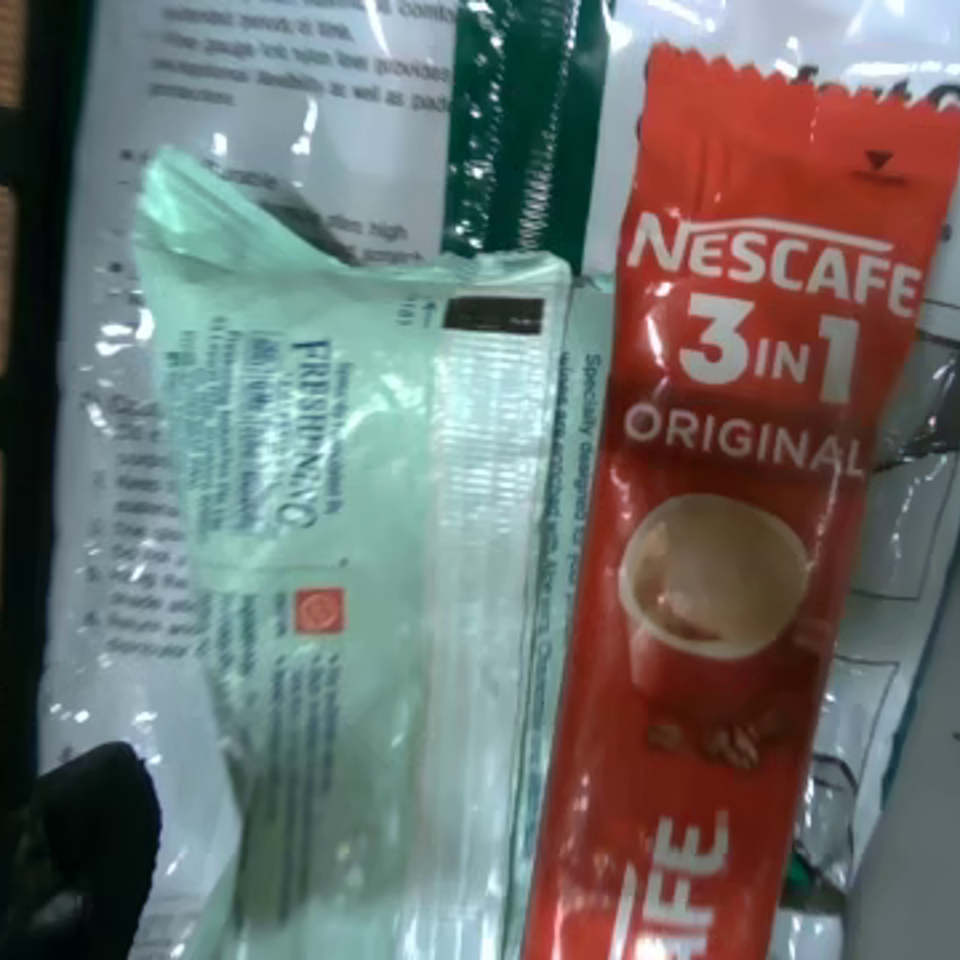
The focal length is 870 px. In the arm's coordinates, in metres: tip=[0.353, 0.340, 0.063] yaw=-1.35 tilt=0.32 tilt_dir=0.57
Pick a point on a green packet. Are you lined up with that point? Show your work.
Green packet: at (358, 377)
Spot straight below the gripper: (600, 788)
Offset right in the picture ≈ -0.026 m
Offset up in the picture ≈ 0.045 m
Picture right, in the arm's axes = (cos(yaw), sin(yaw)) = (cos(-1.35), sin(-1.35)) = (0.219, -0.976)
Picture up, in the arm's axes = (-sin(yaw), cos(yaw)) = (0.976, 0.219)
Move = offset right × picture right + offset up × picture up = -0.026 × (0.219, -0.976) + 0.045 × (0.976, 0.219) = (0.038, 0.035) m
New position = tip + move = (0.353, 0.340) + (0.038, 0.035) = (0.391, 0.375) m
Length of the move = √(0.038² + 0.035²) = 0.052 m
Lined up (within 0.02 m)? 0.052 ≥ 0.02, so no
